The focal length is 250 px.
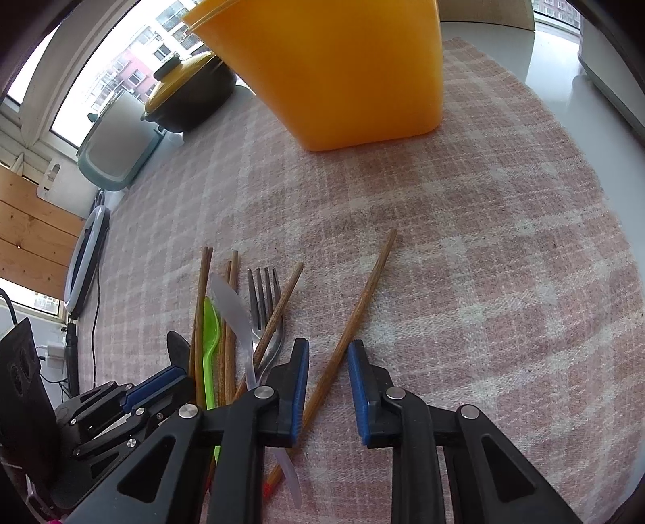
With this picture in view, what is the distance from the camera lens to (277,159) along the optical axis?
19.4cm

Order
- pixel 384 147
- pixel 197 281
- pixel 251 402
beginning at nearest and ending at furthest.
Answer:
pixel 251 402
pixel 384 147
pixel 197 281

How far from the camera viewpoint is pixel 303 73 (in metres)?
0.10

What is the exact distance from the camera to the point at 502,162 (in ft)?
0.40

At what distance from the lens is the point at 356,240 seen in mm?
146

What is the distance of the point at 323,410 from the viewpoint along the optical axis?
0.12m

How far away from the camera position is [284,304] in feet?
0.46

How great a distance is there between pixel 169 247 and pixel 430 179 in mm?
247

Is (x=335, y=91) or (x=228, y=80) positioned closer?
(x=335, y=91)

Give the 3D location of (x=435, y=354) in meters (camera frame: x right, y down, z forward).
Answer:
(0.055, 0.037, 0.111)

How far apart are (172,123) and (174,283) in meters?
0.27

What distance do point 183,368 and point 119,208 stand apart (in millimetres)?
393

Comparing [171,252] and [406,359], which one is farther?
[171,252]

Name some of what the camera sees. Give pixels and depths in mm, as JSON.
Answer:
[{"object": "orange tub", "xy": [346, 68], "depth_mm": 96}]

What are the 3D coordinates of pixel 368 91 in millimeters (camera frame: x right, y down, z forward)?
(25, -108, 111)

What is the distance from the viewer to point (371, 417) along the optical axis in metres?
0.06

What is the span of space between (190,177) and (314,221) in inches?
7.52

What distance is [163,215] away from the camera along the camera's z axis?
0.25 m
